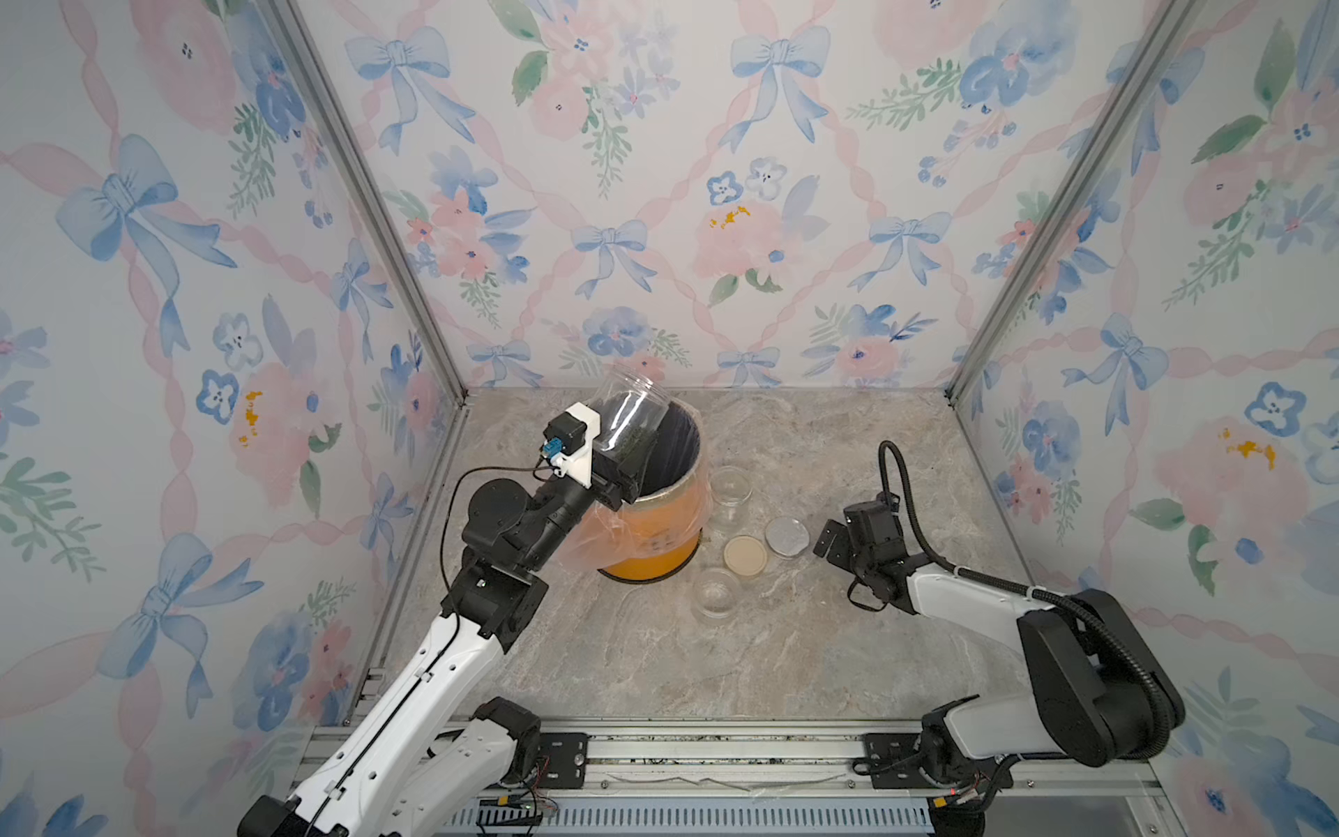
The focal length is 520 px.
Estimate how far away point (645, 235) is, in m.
0.980
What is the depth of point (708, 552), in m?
0.974
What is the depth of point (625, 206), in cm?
94.1
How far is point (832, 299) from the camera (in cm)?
108.2
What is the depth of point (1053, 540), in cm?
94.8
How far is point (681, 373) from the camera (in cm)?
123.6
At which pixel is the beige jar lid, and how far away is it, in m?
(745, 556), 0.954 m
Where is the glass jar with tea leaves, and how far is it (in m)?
(731, 487), 0.942 m
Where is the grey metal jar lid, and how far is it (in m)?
(787, 537), 0.990 m
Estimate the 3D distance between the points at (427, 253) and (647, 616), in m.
0.795
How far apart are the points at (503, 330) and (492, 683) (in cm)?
71.1
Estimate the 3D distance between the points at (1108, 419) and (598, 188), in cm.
92.7
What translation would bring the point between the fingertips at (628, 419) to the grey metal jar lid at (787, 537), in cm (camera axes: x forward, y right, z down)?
35.3, 26.7, 20.6
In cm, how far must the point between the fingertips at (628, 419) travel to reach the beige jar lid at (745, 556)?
43.5
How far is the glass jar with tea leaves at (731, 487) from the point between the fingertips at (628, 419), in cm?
36.0
